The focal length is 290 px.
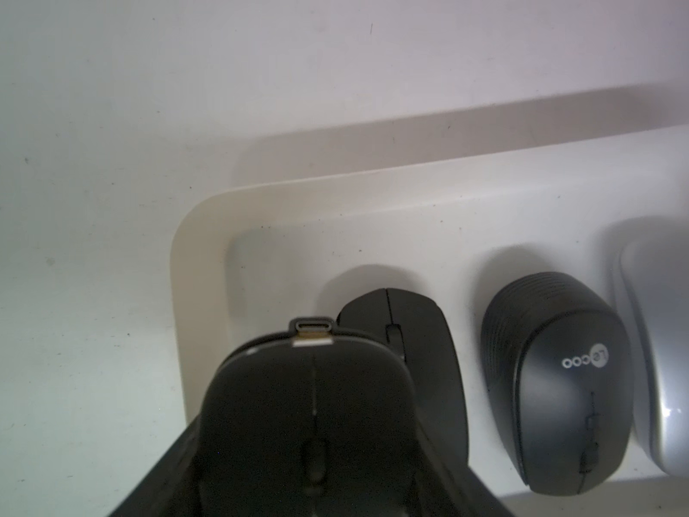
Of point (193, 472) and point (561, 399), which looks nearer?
point (193, 472)

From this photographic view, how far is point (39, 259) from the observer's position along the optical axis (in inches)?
5.52

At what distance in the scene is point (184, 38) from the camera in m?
0.152

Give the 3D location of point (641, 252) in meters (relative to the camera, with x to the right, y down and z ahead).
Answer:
(0.146, -0.003, 0.161)

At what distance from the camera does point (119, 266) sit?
14.5 centimetres

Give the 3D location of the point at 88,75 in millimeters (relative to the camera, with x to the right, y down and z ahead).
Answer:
(-144, -96, 146)

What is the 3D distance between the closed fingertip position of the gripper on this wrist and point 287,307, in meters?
0.065

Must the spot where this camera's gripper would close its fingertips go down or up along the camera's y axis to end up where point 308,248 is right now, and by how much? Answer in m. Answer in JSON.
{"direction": "up", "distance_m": 0.054}

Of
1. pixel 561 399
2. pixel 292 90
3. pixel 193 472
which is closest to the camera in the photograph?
pixel 193 472

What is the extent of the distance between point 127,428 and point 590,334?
0.227 meters

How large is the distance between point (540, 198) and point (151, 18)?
0.769 ft

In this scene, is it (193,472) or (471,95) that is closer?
(193,472)

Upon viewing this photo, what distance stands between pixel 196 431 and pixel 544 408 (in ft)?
0.463

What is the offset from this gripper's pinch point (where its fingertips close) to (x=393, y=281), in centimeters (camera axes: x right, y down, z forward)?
(3.6, -3.8, 6.3)

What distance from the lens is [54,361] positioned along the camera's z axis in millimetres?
140

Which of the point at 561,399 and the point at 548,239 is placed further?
the point at 548,239

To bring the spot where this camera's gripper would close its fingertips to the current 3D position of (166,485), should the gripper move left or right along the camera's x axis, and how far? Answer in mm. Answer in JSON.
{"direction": "left", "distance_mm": 28}

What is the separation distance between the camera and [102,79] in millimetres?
146

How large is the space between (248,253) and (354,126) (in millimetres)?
88

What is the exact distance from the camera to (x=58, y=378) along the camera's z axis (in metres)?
0.140

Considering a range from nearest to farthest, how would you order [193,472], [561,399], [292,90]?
[193,472]
[561,399]
[292,90]

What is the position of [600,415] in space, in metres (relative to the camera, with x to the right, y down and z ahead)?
(0.109, 0.063, 0.139)

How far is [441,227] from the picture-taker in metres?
0.161

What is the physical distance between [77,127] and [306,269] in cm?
14.8

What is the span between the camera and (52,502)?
0.138 meters

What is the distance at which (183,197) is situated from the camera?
14.9 cm

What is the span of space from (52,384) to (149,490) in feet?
0.467
